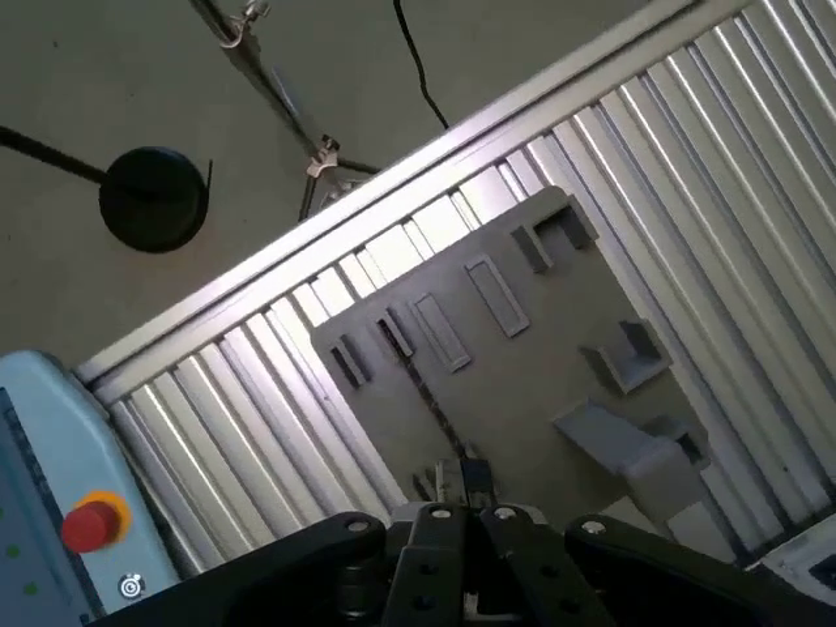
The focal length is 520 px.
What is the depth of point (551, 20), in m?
1.16
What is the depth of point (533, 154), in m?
0.37
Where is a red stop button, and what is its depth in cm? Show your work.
Pixel: (92, 525)
Edges: (80, 506), (101, 548)
Size in the image = sqrt((101 - 80)^2 + (548 - 506)^2) = 47 px
Real size: about 2.9 cm
Distance from the camera = focal length * real size / size in the image = 520 * 2.9 / 47 = 32.1 cm
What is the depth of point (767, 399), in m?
0.37
